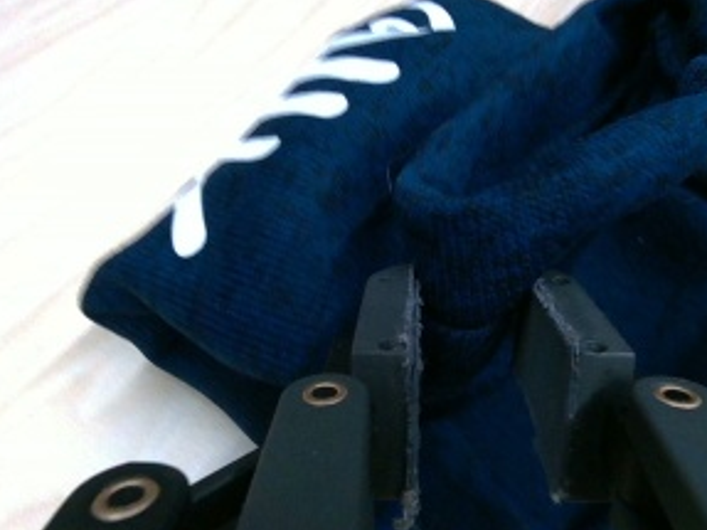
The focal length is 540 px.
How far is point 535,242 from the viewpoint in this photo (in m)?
0.090

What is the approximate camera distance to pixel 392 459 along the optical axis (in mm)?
78

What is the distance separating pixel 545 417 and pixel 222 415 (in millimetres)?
112

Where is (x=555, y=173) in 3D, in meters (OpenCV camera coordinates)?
(0.036, -0.016, 0.091)

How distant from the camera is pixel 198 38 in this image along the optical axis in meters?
0.276

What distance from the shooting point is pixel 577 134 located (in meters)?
0.141

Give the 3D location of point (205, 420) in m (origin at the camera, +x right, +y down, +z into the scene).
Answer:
(-0.044, 0.047, 0.167)

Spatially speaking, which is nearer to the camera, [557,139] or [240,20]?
[557,139]

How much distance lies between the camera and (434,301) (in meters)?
0.101

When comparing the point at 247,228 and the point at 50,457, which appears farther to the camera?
the point at 50,457

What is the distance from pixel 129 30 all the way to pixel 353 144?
0.642ft

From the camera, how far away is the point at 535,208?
0.090 metres

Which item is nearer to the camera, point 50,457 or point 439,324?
point 439,324

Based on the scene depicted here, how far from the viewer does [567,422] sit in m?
0.075

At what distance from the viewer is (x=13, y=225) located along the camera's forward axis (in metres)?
0.210

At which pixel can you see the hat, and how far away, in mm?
(491,139), 116 mm

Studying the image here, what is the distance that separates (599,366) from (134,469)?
0.061 m

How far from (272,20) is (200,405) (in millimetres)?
205
